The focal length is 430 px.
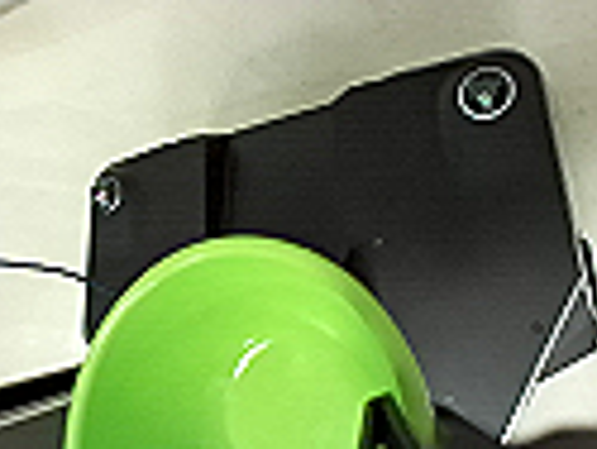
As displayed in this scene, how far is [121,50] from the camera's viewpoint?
1.068 meters

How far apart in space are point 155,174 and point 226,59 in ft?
1.322

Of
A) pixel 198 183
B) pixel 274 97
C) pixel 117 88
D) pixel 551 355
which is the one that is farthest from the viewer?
pixel 117 88

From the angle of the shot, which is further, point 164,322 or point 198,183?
point 198,183

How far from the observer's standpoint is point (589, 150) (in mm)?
609

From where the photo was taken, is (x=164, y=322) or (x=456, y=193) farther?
(x=456, y=193)

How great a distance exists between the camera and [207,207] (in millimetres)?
592

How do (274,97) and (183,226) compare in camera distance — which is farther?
(274,97)

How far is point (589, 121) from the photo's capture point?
611 mm

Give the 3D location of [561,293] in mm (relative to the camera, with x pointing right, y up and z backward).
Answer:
(238, -63, -370)

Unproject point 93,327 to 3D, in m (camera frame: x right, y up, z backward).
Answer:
(-0.294, -0.149, -0.654)

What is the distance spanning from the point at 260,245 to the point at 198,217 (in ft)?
1.472

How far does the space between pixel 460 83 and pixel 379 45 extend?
390 millimetres

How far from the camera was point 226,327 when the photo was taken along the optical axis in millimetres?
179

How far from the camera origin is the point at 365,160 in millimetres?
473

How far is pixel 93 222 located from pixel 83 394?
1.915 feet

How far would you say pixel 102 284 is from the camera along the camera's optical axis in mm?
664

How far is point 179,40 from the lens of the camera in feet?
3.260

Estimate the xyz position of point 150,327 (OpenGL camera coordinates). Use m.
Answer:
(-0.056, -0.039, -0.170)

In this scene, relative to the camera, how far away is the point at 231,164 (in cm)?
63.4

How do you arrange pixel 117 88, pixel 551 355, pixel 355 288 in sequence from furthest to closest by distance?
pixel 117 88 → pixel 551 355 → pixel 355 288

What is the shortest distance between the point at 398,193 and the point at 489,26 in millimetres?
429

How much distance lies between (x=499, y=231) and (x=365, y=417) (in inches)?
12.69
